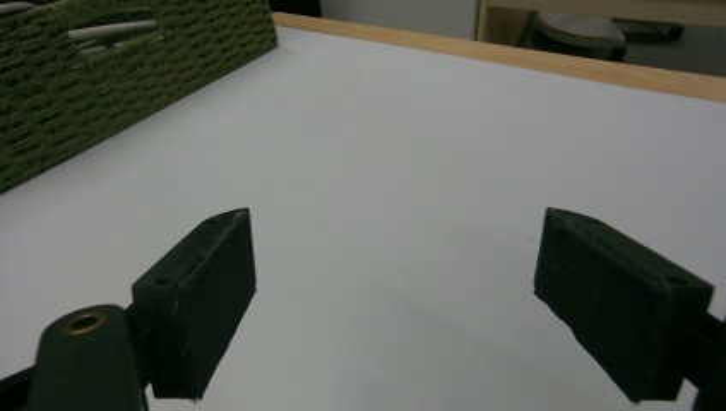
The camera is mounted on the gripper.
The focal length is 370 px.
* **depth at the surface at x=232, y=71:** 0.468 metres
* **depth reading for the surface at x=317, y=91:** 0.406 metres
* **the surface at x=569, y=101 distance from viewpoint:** 0.336 metres
